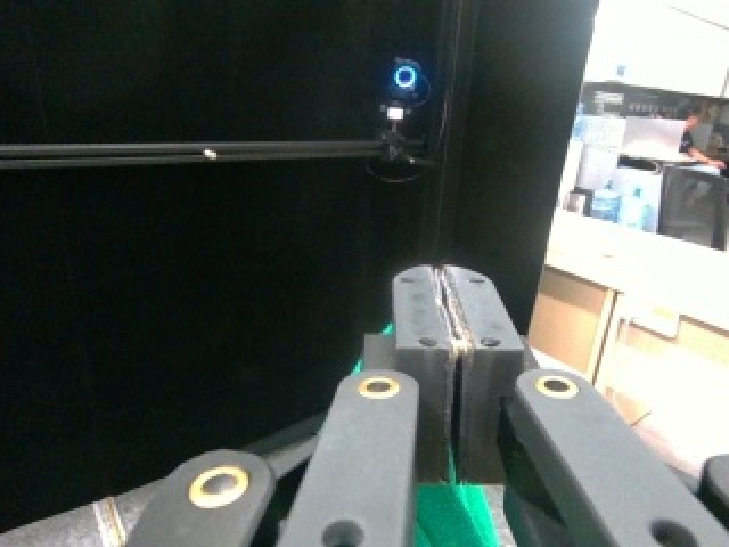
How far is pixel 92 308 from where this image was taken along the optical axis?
3.707ft

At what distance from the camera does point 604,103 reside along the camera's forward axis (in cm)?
486.3

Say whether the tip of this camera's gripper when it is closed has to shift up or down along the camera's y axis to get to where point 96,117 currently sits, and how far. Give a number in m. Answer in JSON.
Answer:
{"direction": "up", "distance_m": 0.315}

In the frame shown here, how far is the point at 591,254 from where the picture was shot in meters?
1.65

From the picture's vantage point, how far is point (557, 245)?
5.715 feet

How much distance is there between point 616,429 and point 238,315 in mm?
1353

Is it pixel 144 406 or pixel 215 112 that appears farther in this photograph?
pixel 144 406

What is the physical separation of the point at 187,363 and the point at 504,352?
1.35m

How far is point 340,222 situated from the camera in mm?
1441

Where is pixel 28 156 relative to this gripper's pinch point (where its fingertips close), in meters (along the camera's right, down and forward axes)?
(-0.628, -0.222, 0.823)

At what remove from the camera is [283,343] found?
1482mm

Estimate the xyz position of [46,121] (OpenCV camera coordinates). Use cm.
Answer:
(-59.7, -28.5, 96.0)

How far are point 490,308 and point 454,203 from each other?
54.79 inches

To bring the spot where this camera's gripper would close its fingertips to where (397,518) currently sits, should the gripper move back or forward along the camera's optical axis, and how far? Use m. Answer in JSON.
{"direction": "back", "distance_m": 0.063}

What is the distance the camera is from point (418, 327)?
0.286 feet

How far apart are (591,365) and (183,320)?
4.321 feet

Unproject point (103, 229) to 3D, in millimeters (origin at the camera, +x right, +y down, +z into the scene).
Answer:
(-554, -95, 1082)

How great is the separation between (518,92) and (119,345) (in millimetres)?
1156

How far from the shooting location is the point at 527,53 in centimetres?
119.7

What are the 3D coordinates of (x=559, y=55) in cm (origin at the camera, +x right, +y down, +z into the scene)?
(46.6, -52.1, 115.7)

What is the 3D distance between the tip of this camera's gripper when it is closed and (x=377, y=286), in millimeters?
1503

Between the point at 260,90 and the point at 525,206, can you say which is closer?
the point at 260,90

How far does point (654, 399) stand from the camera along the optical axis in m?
1.54

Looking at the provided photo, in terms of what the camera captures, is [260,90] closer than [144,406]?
Yes

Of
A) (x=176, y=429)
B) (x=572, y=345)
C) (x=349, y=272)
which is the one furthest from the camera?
(x=572, y=345)

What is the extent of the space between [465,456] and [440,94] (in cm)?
136.0

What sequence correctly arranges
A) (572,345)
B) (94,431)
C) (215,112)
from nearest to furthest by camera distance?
(215,112) → (94,431) → (572,345)
